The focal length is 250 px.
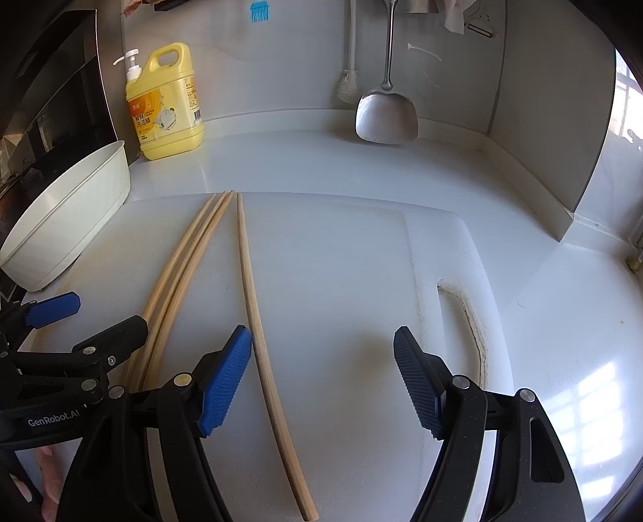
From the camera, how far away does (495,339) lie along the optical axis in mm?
122

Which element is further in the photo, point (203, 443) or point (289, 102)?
point (289, 102)

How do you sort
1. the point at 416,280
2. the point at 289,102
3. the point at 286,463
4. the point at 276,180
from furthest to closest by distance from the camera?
the point at 289,102, the point at 276,180, the point at 416,280, the point at 286,463

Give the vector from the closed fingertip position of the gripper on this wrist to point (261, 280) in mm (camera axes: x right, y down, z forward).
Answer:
(-39, -32, 22)

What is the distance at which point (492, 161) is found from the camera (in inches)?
13.32

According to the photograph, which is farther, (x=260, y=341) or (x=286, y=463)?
(x=260, y=341)

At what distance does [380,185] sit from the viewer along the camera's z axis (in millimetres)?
247

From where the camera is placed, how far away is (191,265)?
0.16m

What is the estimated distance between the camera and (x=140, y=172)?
1.072ft

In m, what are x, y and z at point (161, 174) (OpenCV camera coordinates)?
(-0.252, -0.157, 0.304)

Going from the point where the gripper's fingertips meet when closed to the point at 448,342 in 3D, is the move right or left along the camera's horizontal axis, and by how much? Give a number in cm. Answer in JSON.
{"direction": "right", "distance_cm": 7.1}

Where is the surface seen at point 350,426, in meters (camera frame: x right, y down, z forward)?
(0.012, 0.069, 0.097)

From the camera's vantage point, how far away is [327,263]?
161 mm

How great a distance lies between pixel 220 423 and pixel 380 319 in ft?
0.32

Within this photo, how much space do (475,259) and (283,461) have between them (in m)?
0.18

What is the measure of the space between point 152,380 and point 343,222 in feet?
0.56

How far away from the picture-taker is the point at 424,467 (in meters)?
0.08

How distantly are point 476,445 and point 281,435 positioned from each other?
82 mm

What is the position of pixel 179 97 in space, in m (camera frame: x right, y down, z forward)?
(-0.239, -0.294, 0.279)

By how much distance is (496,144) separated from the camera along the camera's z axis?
31.9 centimetres

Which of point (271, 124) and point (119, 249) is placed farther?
point (271, 124)

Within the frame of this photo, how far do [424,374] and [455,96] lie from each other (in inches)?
18.57

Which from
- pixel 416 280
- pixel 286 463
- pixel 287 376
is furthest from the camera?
pixel 416 280

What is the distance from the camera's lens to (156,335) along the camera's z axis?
0.397ft

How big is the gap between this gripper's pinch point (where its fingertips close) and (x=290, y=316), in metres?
0.02

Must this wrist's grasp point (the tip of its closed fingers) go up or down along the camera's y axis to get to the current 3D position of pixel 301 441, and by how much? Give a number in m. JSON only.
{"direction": "down", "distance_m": 0.038}

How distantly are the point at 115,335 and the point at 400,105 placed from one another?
15.88 inches
